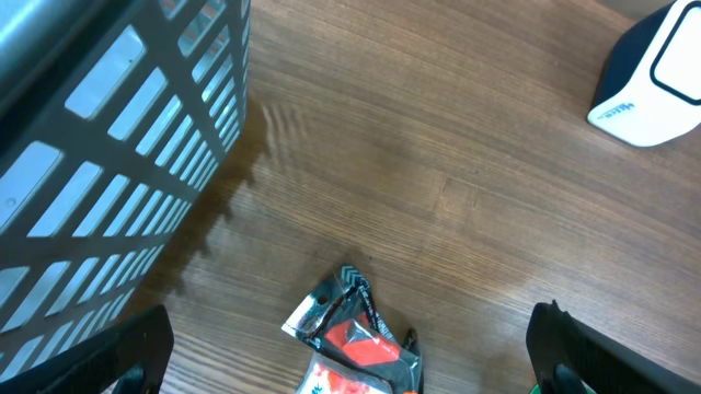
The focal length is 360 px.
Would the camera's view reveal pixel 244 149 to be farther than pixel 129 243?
Yes

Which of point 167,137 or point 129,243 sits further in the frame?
point 129,243

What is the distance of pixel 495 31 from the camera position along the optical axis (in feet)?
1.302

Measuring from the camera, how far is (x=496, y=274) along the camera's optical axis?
14.04 inches

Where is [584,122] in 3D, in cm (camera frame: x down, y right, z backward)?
(-8.6, 26.5, -40.0)

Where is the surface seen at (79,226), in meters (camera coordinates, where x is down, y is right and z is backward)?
(0.010, -0.095, -0.122)

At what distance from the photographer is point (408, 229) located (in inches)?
13.66

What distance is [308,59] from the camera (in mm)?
353

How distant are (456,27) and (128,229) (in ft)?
1.222

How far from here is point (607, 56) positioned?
419 millimetres

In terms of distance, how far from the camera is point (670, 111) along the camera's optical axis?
0.350 metres

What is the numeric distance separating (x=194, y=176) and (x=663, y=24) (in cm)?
44.3

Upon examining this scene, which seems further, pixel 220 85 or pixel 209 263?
pixel 209 263

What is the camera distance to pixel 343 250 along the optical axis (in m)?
0.333

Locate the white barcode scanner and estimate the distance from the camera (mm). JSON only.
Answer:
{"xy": [652, 77], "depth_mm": 343}

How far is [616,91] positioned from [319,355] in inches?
15.47

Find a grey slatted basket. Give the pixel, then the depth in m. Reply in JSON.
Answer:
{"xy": [111, 131], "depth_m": 0.109}

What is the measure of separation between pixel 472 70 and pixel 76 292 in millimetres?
386

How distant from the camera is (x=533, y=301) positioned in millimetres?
360
